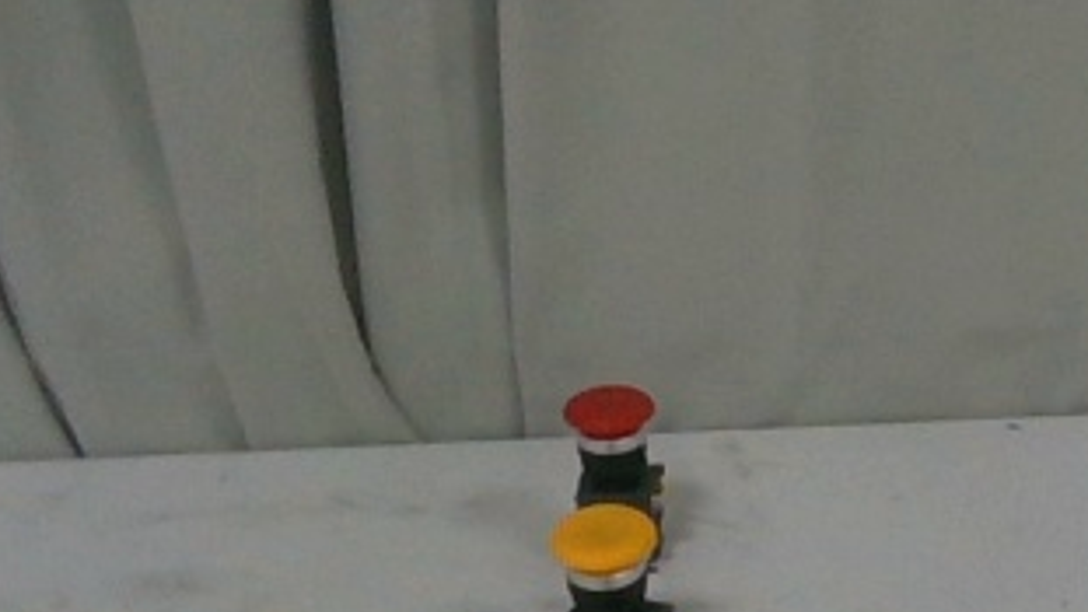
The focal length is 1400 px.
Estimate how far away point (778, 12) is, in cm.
58.5
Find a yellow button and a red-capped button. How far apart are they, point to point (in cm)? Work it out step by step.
Yellow button: pixel (603, 540), depth ~ 49.1 cm
Red-capped button: pixel (603, 410), depth ~ 58.3 cm
Difference in the image plane ~ 5.3 cm
Depth difference = 58.3 - 49.1 = 9.2 cm
Total distance = sqrt(difference in the image plane**2 + depth difference**2) = sqrt(5.3**2 + 9.2**2) = 10.6 cm
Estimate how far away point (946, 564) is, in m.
0.61
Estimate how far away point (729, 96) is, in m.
0.60
